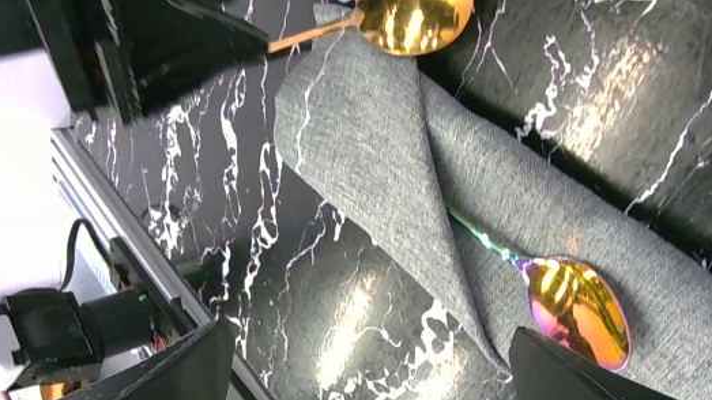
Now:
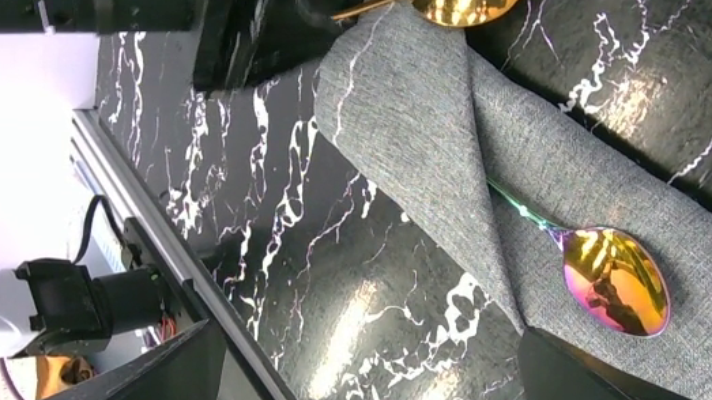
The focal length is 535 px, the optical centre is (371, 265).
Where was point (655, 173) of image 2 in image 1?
[613, 201]
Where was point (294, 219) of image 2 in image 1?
[270, 241]
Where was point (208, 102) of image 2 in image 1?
[178, 124]
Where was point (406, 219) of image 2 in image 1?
[376, 243]
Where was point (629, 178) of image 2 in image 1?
[585, 210]
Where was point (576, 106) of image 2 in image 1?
[532, 131]
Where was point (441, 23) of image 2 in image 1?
[392, 51]
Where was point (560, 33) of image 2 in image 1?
[511, 56]
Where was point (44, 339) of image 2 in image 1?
[33, 370]
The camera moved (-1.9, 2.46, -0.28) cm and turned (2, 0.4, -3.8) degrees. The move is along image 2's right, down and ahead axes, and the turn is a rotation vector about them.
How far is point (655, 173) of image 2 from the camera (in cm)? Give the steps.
In image 1: (613, 201)
Lens distortion: small
Corrected for the turn = (613, 201) rotated by (-2, -0.4, 3.8) degrees = (611, 236)
Shift in y = 236 − 173 = 63 px
Pixels from centre = 236 − 265 = -29 px
Depth = (focal length × move down − pixels from centre × move ahead) / shift = (535 × 2.46 − (-29) × (-0.28)) / 63 = (1316.1 − 8.12) / 63 = 1307.98 / 63 = 20.8 cm
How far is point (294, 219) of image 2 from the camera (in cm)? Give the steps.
In image 1: (270, 241)
Lens distortion: small
Corrected for the turn = (270, 241) rotated by (-2, -0.4, 3.8) degrees = (267, 253)
Shift in y = 253 − 219 = 34 px
Pixels from centre = 253 − 265 = -12 px
Depth = (focal length × move down − pixels from centre × move ahead) / shift = (535 × 2.46 − (-12) × (-0.28)) / 34 = (1316.1 − 3.36) / 34 = 1312.74 / 34 = 38.6 cm
